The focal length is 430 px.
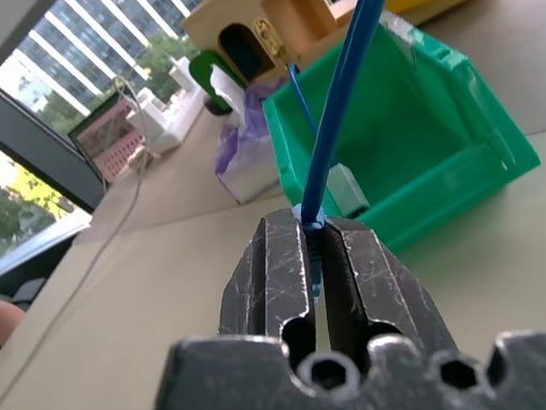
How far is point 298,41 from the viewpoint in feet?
1.603

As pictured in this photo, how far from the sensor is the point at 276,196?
39.7cm

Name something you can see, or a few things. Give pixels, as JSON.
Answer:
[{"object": "blue cable", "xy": [344, 76]}]

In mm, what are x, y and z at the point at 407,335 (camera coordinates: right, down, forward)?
(19, 19, 60)

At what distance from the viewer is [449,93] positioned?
9.60 inches

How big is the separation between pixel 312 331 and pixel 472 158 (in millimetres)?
191

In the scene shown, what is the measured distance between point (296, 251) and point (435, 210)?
17.8 centimetres

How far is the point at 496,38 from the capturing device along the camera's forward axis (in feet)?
1.107

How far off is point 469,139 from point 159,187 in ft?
1.577

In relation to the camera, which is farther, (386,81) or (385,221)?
(386,81)

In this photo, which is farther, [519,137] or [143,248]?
[143,248]

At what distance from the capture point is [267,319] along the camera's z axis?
61mm

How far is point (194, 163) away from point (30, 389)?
343mm

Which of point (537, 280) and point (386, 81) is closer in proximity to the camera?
point (537, 280)

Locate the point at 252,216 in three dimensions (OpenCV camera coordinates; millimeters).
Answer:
(-20, 12, 403)

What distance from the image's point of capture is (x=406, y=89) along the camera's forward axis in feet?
1.086

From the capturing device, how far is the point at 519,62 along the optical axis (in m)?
0.299

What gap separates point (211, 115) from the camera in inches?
27.54
